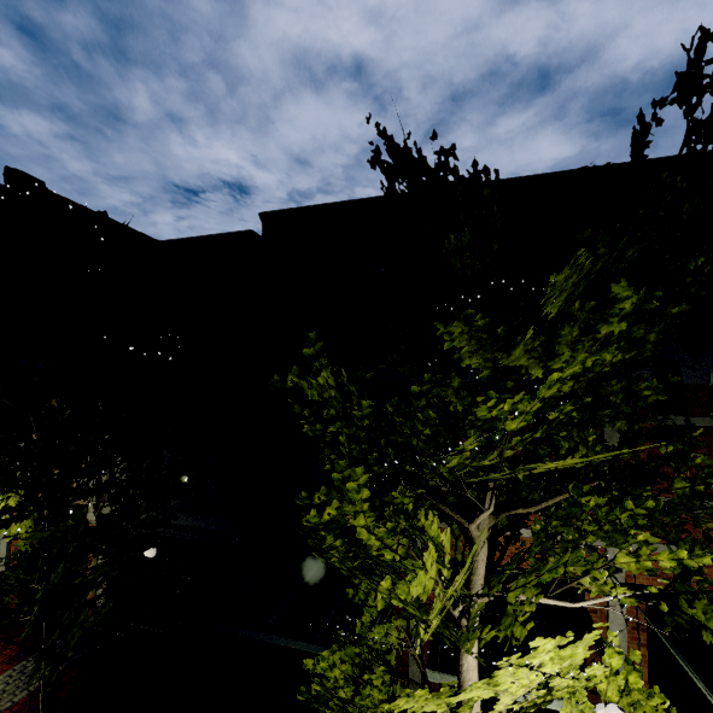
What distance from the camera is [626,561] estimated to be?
13.3 feet

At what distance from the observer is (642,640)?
7749 mm

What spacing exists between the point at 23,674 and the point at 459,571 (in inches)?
453

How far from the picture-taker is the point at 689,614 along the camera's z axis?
3658 millimetres

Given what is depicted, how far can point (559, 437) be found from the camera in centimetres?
540

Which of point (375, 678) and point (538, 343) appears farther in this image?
point (375, 678)

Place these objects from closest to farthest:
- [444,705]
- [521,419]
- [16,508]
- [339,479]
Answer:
[521,419]
[339,479]
[444,705]
[16,508]

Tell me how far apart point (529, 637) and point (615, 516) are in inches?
260

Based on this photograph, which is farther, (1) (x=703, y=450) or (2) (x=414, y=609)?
(1) (x=703, y=450)

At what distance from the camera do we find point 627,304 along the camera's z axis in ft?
11.9

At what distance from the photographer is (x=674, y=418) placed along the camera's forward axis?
7775mm

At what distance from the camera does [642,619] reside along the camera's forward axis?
7771mm

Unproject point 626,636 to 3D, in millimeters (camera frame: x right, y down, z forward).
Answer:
(5297, 5503, 7691)

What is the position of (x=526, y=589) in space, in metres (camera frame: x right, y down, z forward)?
(1.30, 1.78, 2.98)

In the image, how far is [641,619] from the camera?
777 centimetres

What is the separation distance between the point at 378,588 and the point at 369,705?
268 cm

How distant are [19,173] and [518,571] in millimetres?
19100

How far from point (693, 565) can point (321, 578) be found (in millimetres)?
8212

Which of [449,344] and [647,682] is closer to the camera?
[449,344]

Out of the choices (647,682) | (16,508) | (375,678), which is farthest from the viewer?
(647,682)

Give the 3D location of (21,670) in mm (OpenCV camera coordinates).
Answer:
(-8504, 7931, 9541)

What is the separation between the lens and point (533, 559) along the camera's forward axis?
510 centimetres

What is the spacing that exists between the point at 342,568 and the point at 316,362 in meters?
1.95
